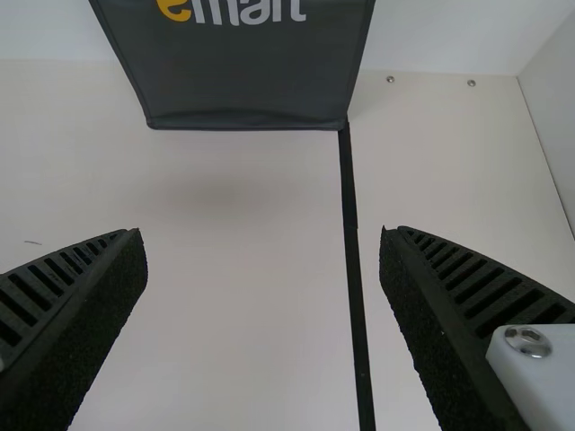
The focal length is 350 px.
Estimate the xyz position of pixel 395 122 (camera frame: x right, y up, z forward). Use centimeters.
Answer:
(16.8, 14.5, 55.0)

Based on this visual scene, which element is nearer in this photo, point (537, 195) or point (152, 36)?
point (152, 36)

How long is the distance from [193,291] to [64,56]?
455 mm

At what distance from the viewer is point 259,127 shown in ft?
1.716

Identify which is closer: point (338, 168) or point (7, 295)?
point (7, 295)

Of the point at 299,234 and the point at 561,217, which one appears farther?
the point at 561,217

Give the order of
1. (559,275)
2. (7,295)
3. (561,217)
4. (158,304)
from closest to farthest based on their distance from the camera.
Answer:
(7,295) → (158,304) → (559,275) → (561,217)

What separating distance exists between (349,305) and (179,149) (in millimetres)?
321

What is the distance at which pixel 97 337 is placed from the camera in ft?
0.277

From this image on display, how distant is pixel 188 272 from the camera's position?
1.426 feet

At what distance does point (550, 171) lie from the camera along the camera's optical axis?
52.7cm

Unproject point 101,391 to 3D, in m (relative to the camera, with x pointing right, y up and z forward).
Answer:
(-0.201, -0.190, 0.375)

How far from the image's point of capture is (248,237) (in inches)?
18.03

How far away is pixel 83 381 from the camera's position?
3.07 inches

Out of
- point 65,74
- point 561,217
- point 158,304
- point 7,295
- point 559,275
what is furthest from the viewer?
point 65,74

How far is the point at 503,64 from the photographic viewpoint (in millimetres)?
583

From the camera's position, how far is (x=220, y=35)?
1.227 ft

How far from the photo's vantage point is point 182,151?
51.0cm

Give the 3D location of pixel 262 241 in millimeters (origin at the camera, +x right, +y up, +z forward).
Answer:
(-33, -35, 456)

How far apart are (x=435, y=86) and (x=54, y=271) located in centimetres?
62.9

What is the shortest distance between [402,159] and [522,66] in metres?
0.290

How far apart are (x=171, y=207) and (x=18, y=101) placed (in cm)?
31.2

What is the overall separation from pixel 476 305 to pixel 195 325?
1.246 feet
